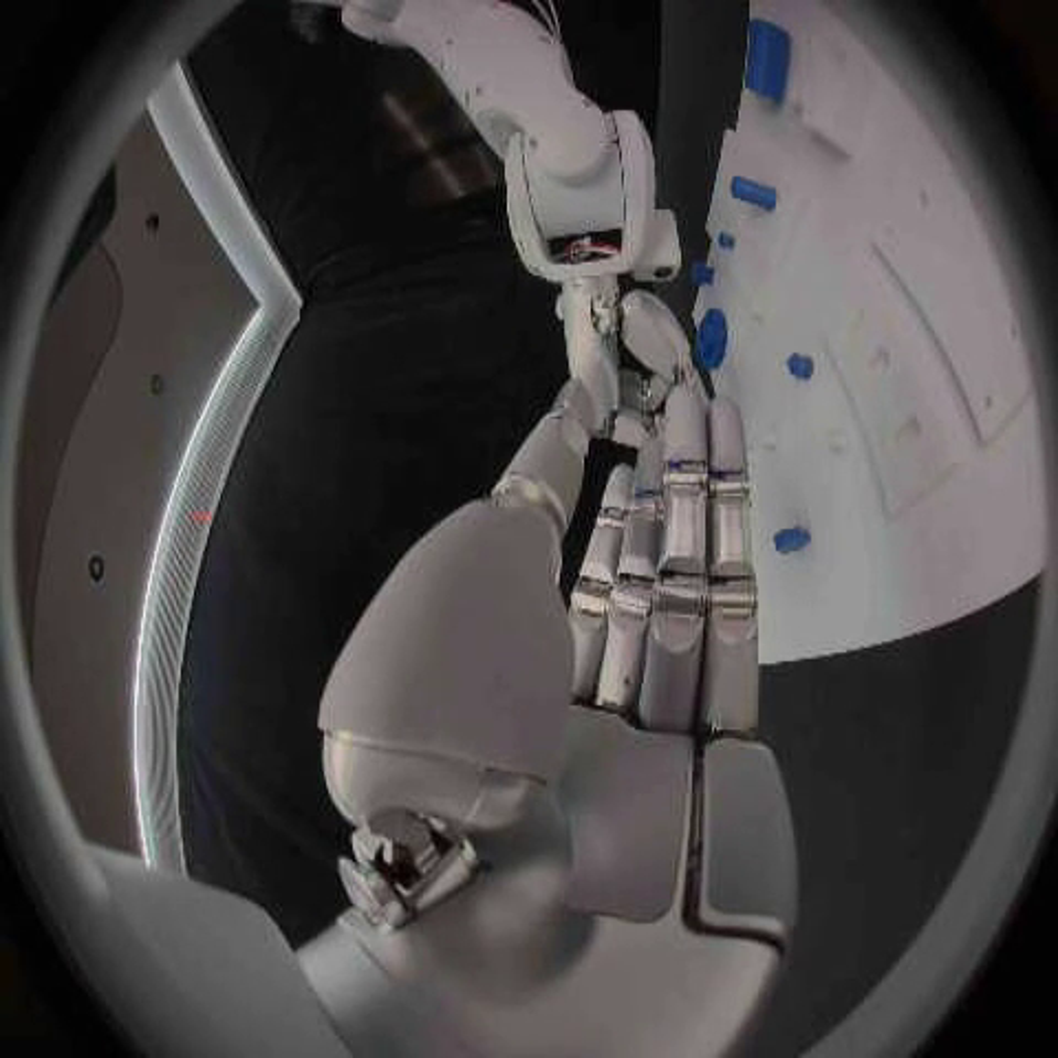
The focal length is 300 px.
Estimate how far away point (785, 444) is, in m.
0.191
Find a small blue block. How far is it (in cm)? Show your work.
Pixel: (710, 342)
Edge pixels: (710, 309), (710, 369)
Span in the image = 369 - 309 = 60 px
Physical span ~ 5.7 cm
Distance from the camera = focal length * physical span / span in the image = 300 * 5.7 / 60 = 28.5 cm
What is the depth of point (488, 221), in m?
1.020
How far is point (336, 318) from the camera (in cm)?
106.3
